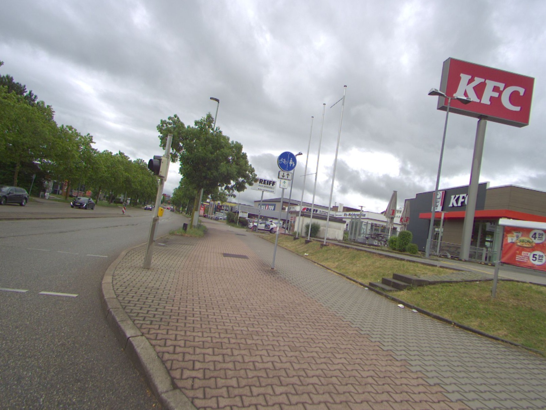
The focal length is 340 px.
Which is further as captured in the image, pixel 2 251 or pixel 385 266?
pixel 385 266

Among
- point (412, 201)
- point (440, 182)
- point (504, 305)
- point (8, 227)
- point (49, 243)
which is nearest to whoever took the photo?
point (504, 305)

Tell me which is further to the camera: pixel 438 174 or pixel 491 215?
pixel 491 215

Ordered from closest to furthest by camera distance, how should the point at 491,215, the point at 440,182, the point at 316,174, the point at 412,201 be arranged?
the point at 440,182 → the point at 316,174 → the point at 491,215 → the point at 412,201

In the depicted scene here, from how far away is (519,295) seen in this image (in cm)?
735

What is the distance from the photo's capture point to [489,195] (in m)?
24.1

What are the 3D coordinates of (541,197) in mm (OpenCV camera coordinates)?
(17985, -462, 22248)

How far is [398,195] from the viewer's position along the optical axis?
26.3 m

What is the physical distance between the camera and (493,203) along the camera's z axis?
2342 cm

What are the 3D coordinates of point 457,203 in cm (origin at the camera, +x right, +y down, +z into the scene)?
(1512, -15, 2729)

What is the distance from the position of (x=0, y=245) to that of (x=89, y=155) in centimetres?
5211

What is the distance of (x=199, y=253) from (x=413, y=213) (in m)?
28.3

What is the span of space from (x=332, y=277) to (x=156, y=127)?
24.6 m

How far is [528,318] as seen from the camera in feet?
19.5

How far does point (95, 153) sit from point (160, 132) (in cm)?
3285

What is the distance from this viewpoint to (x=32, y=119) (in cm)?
3829

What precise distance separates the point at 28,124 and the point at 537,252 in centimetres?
4635

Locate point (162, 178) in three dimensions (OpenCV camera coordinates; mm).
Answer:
(-2483, -566, 7653)

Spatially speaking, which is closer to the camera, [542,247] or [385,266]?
[542,247]

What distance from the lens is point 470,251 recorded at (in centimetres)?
2078

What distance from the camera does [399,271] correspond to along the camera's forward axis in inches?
379

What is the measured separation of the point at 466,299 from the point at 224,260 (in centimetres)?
690

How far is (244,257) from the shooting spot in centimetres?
1262
